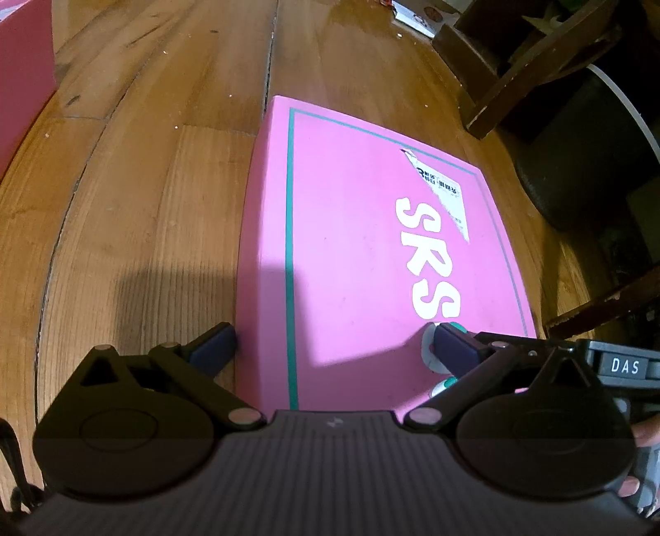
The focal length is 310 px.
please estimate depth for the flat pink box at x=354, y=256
Approximately 15 centimetres.
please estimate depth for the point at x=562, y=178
Approximately 37 centimetres.
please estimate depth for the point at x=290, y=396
Approximately 11 centimetres.
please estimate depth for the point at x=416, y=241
Approximately 18 centimetres.
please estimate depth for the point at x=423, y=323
Approximately 15 centimetres.
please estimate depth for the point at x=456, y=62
Approximately 56 centimetres.
